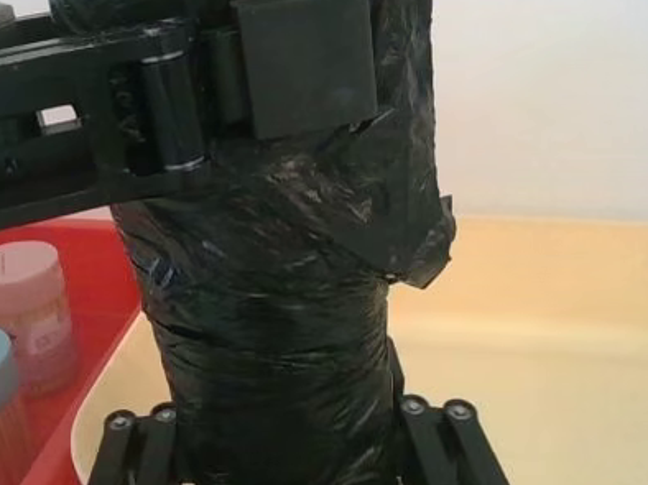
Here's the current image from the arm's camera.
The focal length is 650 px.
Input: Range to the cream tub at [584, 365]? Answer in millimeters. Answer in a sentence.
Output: The distance between the camera and the cream tub at [584, 365] comes out to 412 millimeters.
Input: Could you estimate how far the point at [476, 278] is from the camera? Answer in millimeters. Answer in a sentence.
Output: The point at [476, 278] has a depth from the camera of 432 millimeters.
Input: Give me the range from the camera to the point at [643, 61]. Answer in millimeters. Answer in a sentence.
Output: The camera sees the point at [643, 61] at a depth of 418 millimeters.
